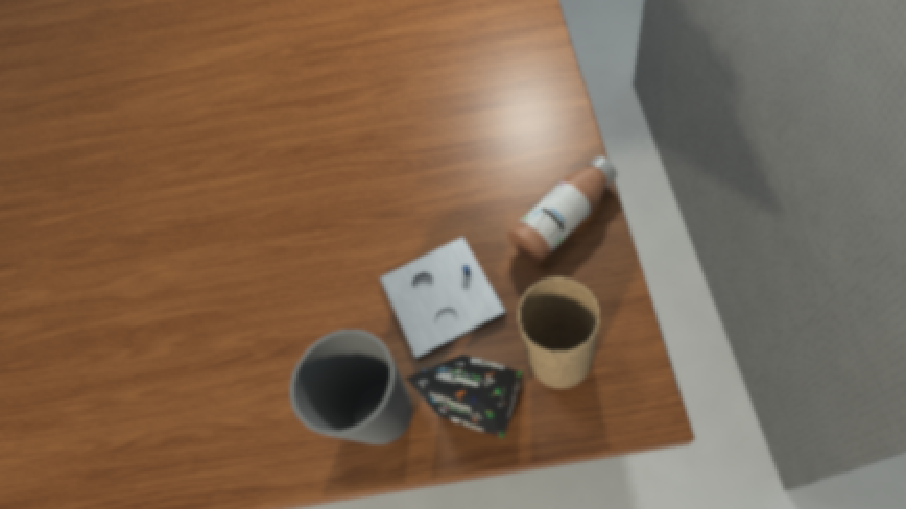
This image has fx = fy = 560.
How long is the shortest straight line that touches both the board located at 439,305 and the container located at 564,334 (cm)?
4
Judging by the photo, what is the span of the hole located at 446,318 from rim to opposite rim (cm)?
2
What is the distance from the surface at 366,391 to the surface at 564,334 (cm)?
19
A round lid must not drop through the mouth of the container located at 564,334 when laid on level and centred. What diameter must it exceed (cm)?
6
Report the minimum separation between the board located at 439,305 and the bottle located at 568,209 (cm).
4
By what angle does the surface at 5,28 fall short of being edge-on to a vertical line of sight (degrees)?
90
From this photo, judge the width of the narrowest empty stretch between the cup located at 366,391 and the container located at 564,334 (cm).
10
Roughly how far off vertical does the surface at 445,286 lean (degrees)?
89
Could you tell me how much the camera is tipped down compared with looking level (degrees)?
60
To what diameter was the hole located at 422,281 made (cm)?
2
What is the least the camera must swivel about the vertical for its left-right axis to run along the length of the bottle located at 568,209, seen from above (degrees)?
44
